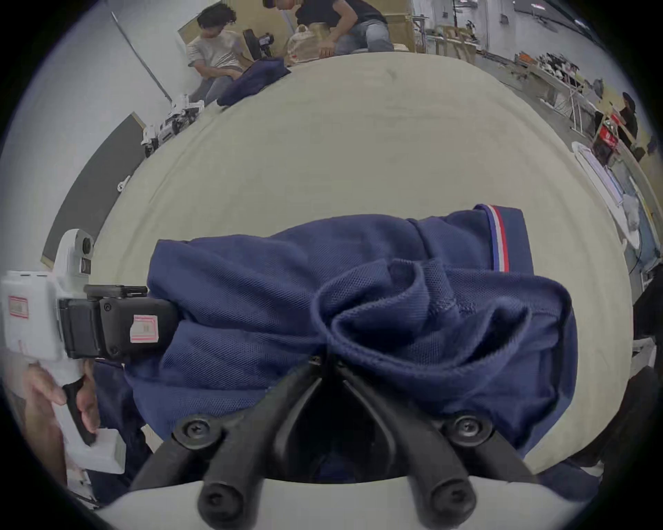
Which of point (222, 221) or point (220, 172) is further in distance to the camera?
point (220, 172)

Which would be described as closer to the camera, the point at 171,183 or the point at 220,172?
the point at 220,172

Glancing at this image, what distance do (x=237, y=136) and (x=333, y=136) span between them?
211 millimetres

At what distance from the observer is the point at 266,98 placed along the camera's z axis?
36.5cm

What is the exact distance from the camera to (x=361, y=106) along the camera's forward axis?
231 mm

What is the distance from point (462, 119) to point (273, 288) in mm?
310

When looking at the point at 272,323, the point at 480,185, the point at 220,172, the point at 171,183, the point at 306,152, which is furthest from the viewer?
the point at 171,183

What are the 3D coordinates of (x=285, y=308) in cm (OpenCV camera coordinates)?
(-2.6, 2.5, 10.7)

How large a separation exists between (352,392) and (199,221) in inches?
9.64

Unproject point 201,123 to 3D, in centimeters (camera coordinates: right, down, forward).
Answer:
(-49.3, -53.6, 50.3)

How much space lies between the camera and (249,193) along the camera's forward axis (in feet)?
0.65

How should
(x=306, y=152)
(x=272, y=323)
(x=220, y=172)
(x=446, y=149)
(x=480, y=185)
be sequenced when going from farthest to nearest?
(x=220, y=172) → (x=306, y=152) → (x=446, y=149) → (x=480, y=185) → (x=272, y=323)

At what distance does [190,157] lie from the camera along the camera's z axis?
33.3 centimetres

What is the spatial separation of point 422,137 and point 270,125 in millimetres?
241

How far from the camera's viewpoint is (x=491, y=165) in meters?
0.14

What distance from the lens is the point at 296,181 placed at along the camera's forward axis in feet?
0.61

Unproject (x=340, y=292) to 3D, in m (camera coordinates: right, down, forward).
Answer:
(0.004, 0.012, 0.085)

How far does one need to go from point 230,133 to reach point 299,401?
45.4 centimetres

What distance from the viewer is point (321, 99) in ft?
0.90

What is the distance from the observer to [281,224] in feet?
0.54

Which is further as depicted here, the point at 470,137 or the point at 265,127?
the point at 265,127

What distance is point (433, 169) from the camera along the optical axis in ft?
0.51

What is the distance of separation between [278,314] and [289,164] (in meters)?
0.17
